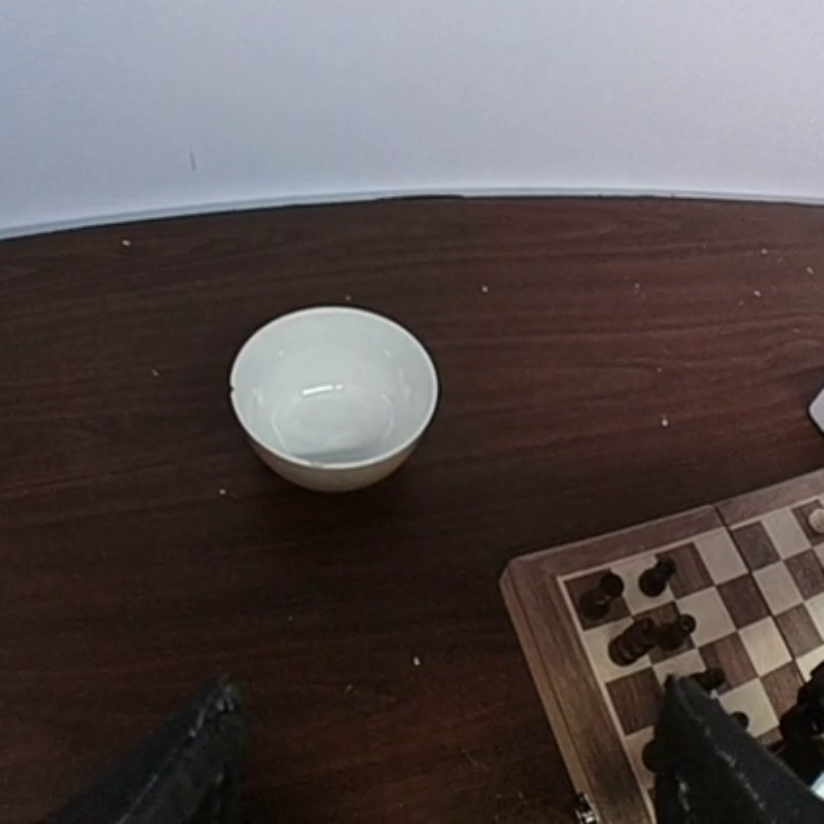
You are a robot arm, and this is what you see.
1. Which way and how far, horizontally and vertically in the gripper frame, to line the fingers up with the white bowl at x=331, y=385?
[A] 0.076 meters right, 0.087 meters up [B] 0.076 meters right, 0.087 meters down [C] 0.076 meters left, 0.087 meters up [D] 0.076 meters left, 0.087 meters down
[D] 0.076 meters left, 0.087 meters down
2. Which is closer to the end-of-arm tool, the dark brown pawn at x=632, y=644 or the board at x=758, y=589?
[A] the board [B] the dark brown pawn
[B] the dark brown pawn
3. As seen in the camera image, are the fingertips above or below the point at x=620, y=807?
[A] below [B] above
[B] above
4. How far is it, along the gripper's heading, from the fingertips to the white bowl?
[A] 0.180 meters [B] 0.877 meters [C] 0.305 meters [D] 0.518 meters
[C] 0.305 meters
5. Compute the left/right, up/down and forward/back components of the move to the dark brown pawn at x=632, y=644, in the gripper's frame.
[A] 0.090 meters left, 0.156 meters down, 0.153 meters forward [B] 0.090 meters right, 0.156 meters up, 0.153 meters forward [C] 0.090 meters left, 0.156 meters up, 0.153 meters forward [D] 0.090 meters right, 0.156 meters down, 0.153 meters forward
[D] 0.090 meters right, 0.156 meters down, 0.153 meters forward
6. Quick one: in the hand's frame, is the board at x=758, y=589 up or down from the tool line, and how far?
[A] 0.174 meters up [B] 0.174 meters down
[B] 0.174 meters down
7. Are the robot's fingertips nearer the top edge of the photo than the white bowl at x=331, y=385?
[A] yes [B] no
[B] no
